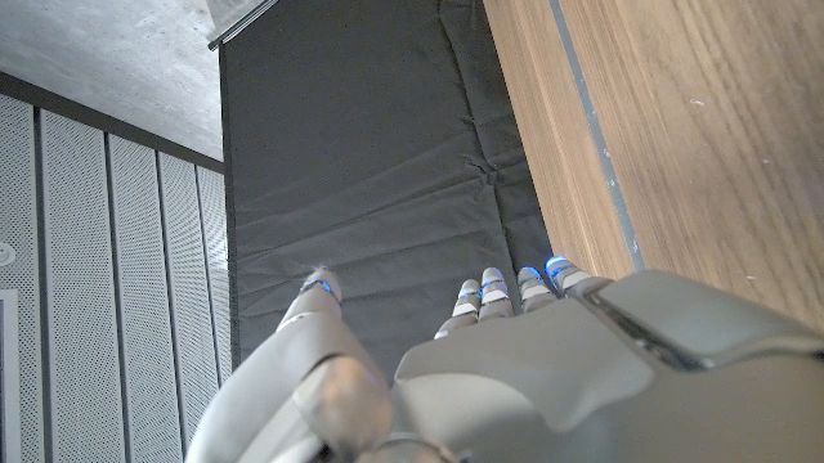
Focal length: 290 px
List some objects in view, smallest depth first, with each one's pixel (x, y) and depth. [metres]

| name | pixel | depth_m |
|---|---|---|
| brown wooden panel | [581, 220] | 0.325 |
| black fabric curtain | [376, 143] | 0.726 |

